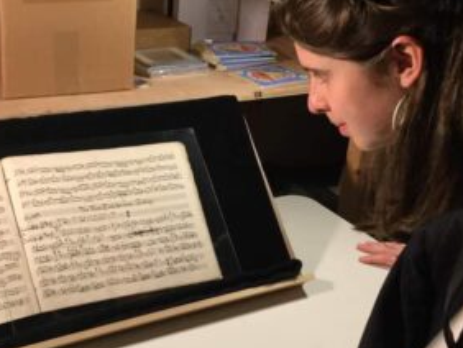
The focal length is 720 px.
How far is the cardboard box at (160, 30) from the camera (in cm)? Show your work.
Edges: (135, 30), (191, 30)
Real span ~ 12.8 cm
Apparent span = 191 - 135 = 56 px
Depth = focal length * real span / apparent span = 720 * 12.8 / 56 = 164.6 cm
